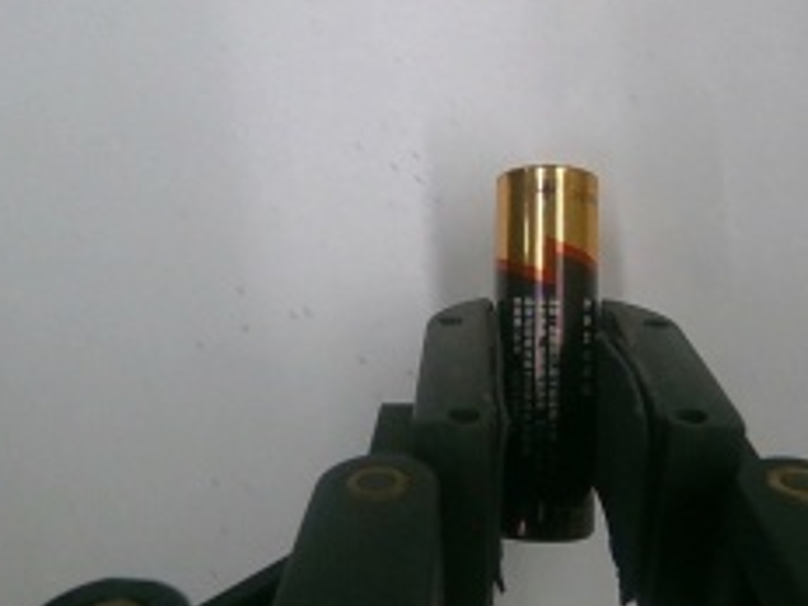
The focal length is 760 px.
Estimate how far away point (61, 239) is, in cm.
12.3
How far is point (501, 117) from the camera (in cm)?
12.3
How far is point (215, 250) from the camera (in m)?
0.123
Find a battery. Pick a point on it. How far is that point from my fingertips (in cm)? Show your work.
Where the fingertips would meet: at (544, 390), depth ~ 11.2 cm
Battery: at (543, 194), depth ~ 10.3 cm
Ahead = object depth - fingertip depth = 10.3 - 11.2 = -0.9 cm
Right of the fingertips ~ -0.1 cm
Down from the fingertips ~ -2.7 cm
Straight-line distance = sqrt(ahead**2 + right**2 + down**2) = sqrt((-0.9)**2 + (-0.1)**2 + (-2.7)**2) = 2.8 cm
